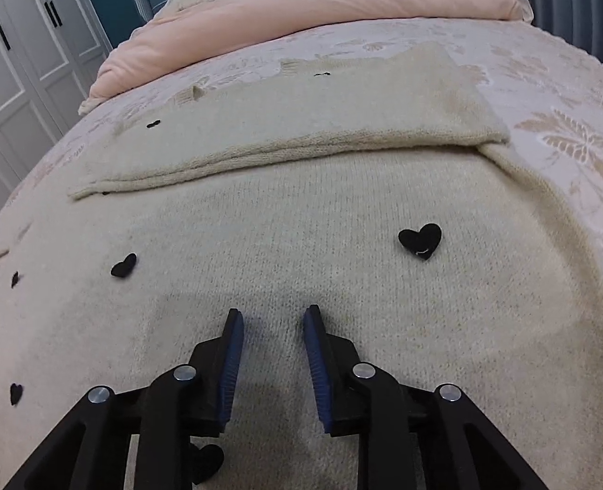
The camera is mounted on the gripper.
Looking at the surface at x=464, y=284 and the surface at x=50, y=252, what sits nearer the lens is the surface at x=464, y=284.
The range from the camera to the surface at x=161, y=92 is 489 millimeters.
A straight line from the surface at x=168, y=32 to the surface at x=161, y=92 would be 349 millimeters long.
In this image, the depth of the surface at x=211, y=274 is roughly 130 millimeters.
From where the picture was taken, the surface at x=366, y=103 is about 202 millimeters away.
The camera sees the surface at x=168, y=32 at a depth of 614 millimeters.
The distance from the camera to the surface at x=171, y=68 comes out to 657 millimeters.
